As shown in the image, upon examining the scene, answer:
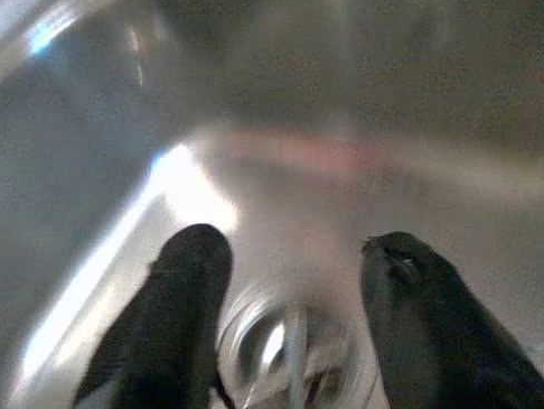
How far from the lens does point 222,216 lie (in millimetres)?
354

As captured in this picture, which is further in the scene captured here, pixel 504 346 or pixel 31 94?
pixel 31 94

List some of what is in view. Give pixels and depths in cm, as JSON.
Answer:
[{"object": "round drain", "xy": [297, 352], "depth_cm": 28.4}]

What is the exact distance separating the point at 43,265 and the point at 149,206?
92 mm

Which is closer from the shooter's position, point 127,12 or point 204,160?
point 127,12

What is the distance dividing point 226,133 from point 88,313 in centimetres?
17.7

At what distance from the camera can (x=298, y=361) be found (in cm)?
28.1

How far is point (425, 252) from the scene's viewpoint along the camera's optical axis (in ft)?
0.280

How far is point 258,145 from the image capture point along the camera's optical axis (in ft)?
1.201

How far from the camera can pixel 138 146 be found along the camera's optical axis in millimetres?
359

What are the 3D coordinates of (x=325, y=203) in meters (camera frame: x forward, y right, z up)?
(0.332, 0.038, 0.001)

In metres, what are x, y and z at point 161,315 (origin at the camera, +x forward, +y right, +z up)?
(0.068, -0.017, -0.017)

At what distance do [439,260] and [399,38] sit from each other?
192 mm

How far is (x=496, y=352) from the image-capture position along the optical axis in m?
0.064

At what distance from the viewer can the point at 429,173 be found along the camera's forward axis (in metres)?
0.301

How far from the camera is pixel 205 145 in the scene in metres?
0.380

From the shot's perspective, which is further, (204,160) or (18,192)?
(204,160)
